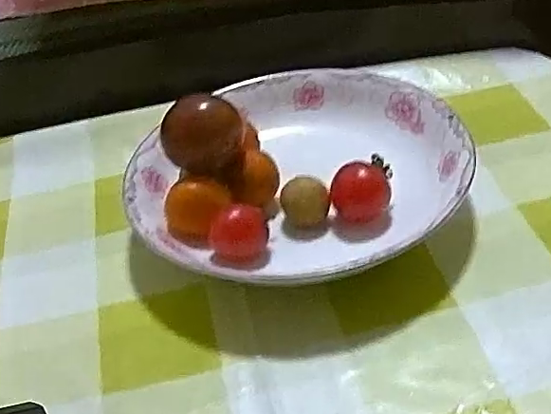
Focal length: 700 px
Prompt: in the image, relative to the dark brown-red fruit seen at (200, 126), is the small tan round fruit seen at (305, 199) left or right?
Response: right

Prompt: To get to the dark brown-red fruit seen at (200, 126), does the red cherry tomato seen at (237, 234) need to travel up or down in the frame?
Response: up

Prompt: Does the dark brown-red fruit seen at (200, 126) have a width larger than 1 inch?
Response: yep

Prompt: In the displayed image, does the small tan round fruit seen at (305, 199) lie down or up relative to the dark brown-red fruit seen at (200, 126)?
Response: down

